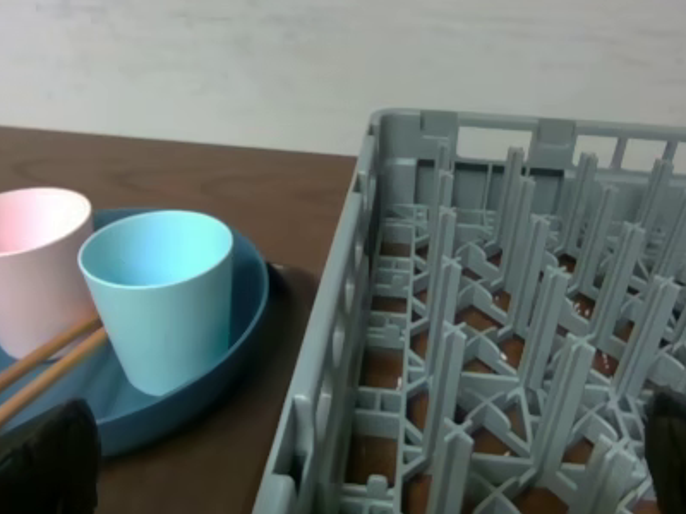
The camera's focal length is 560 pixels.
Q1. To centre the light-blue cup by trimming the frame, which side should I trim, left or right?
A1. Right.

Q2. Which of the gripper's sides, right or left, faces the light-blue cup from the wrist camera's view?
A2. Left.

